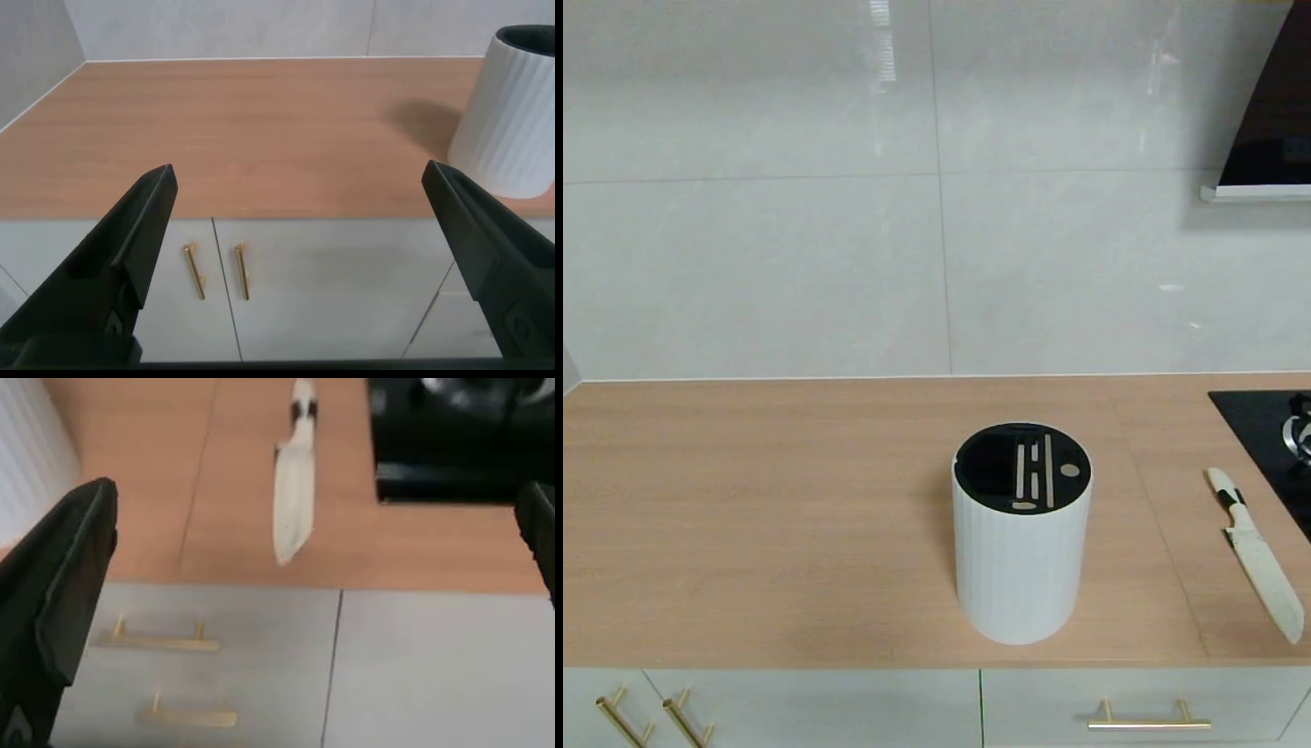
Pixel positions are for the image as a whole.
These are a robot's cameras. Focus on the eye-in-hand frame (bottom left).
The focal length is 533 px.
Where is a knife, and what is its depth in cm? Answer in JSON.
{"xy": [295, 474], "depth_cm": 56.0}
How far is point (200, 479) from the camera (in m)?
0.58
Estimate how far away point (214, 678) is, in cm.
75.3
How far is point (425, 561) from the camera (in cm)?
50.6
